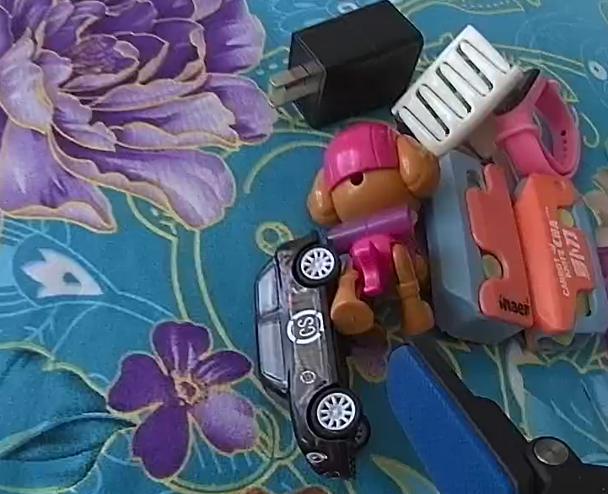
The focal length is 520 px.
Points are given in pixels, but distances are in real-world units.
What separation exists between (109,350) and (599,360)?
18.7 cm

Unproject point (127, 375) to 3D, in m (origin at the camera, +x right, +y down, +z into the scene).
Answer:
(-0.052, 0.041, 0.150)

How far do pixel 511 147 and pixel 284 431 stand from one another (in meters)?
0.142

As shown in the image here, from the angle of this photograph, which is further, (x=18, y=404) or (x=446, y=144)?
(x=446, y=144)

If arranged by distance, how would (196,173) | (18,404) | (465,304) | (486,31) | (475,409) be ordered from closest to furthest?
1. (475,409)
2. (18,404)
3. (465,304)
4. (196,173)
5. (486,31)

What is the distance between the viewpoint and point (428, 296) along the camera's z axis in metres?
0.178

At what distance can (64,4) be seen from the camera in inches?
9.36

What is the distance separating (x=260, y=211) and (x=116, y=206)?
0.175ft

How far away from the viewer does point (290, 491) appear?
143 millimetres

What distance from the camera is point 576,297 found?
17.8cm

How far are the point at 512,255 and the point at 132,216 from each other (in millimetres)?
139

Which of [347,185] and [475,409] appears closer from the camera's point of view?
[475,409]

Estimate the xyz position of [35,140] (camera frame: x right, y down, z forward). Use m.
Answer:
(-0.109, -0.043, 0.189)

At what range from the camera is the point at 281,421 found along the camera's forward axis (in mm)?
154

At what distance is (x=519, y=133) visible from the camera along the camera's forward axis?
7.82 inches

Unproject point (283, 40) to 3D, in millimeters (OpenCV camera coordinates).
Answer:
(-7, -101, 242)

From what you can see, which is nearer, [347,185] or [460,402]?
[460,402]

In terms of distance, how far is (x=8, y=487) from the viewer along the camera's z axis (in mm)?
124

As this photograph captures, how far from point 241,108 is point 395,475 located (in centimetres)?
15.7

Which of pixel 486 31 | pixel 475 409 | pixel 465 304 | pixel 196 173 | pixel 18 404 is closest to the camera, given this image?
pixel 475 409

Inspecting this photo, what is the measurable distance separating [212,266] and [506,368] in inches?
4.47

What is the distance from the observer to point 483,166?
0.670 feet

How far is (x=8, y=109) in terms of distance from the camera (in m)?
0.194
